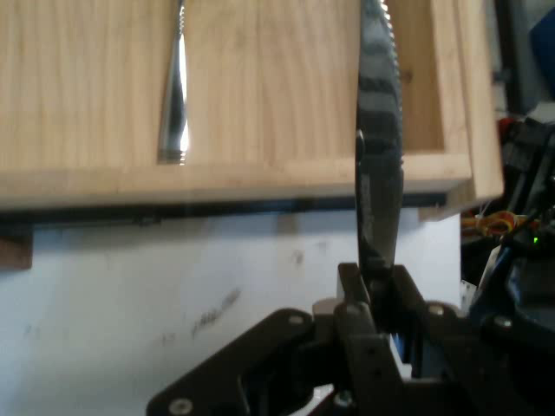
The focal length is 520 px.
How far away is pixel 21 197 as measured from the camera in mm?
285

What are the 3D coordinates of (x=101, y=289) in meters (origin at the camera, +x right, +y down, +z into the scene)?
(-0.130, 0.061, 0.391)

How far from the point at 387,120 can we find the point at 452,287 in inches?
10.84

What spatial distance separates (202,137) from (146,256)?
0.327ft

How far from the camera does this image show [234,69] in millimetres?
398

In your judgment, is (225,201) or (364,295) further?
(225,201)

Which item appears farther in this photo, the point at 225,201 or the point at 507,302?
the point at 507,302

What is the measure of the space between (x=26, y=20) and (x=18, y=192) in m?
0.175

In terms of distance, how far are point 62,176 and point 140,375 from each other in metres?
0.168

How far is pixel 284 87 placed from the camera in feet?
1.312

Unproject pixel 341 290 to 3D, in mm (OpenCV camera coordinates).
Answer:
(21, 27, 170)

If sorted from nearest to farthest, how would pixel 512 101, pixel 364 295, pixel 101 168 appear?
pixel 364 295, pixel 101 168, pixel 512 101

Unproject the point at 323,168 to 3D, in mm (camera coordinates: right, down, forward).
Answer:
(26, -22, 298)

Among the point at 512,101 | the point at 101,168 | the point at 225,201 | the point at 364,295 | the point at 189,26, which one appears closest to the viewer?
the point at 364,295

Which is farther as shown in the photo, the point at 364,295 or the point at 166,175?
the point at 166,175

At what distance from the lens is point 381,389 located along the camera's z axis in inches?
3.92

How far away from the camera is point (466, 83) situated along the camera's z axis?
0.316 meters

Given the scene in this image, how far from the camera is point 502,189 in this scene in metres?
0.313

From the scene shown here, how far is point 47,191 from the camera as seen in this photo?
0.935 ft

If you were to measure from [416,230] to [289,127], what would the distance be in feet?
0.423

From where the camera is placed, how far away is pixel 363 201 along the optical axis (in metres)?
0.174

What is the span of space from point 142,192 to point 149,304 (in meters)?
0.128

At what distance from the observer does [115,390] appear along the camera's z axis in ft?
1.240
